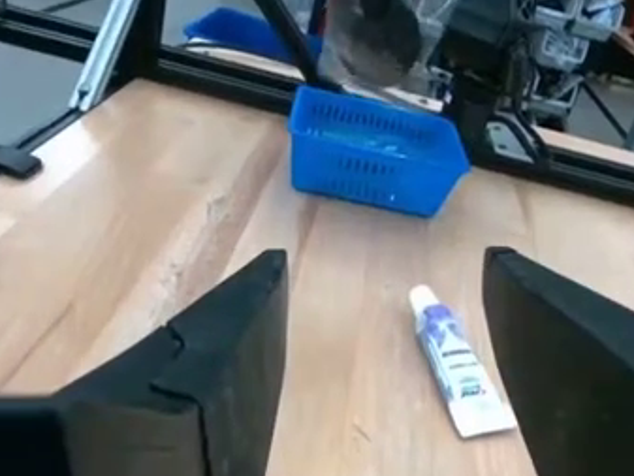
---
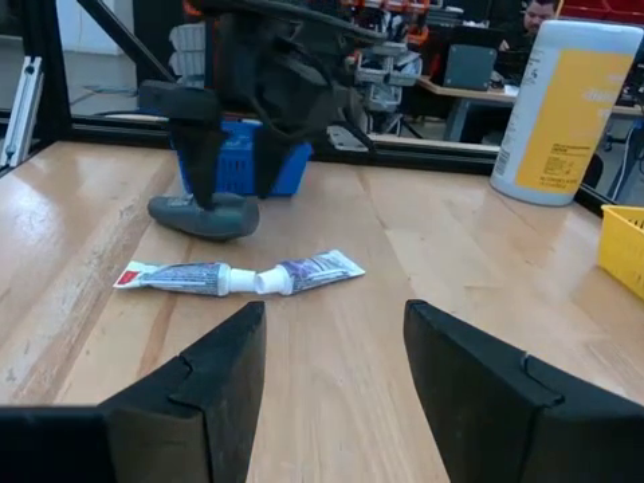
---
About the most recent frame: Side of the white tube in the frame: left.
